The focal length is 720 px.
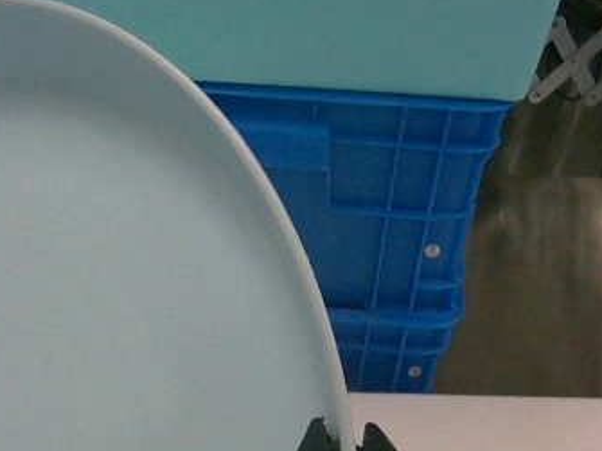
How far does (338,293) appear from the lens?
510mm

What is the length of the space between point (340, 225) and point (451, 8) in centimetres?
15.2

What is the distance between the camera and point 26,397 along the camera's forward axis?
0.410ft

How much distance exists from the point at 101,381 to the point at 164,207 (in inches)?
1.25

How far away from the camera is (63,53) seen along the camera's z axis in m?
0.124

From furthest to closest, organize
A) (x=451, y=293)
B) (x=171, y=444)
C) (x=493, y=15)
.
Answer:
(x=451, y=293)
(x=493, y=15)
(x=171, y=444)

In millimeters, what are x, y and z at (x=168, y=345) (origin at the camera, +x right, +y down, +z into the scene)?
(-22, 20, 118)

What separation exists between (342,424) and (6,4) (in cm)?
8.7

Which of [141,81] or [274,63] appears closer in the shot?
[141,81]

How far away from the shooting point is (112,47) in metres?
0.114

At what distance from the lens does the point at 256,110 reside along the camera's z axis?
442 mm

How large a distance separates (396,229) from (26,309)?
37.1 cm

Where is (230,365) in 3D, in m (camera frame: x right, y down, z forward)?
(-0.011, 0.022, 0.112)

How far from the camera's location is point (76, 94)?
0.427ft

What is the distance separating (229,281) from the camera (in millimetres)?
114

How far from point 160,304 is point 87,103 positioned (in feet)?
0.129

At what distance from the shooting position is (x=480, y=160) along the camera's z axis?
458 mm

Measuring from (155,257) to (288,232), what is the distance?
0.125ft

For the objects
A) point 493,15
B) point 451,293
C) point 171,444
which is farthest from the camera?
point 451,293

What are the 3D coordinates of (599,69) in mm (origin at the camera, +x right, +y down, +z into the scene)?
(574, -299, 1433)

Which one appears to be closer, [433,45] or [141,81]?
[141,81]

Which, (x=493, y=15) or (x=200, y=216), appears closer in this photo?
(x=200, y=216)

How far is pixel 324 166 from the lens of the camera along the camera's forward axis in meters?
0.443
